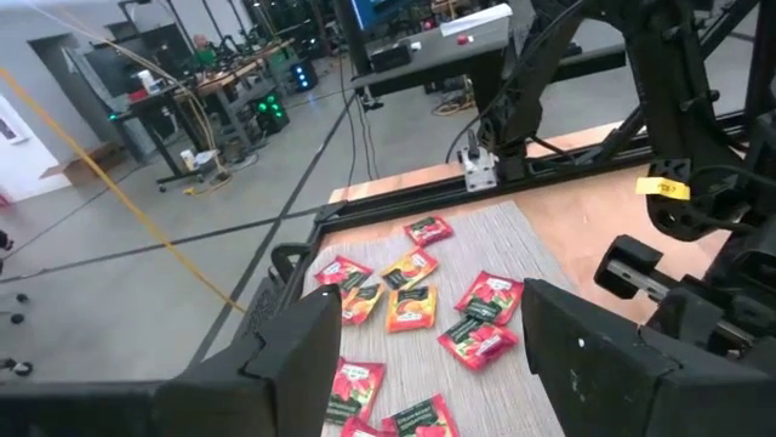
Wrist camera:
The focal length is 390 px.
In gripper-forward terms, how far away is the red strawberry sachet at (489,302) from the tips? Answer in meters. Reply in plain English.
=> The fingertips would draw even with the red strawberry sachet at (489,302) after a forward move of 0.313 meters.
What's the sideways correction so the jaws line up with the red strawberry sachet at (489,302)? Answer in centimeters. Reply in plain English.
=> For the fingers to line up with the red strawberry sachet at (489,302), the hand should shift 10.6 centimeters right.
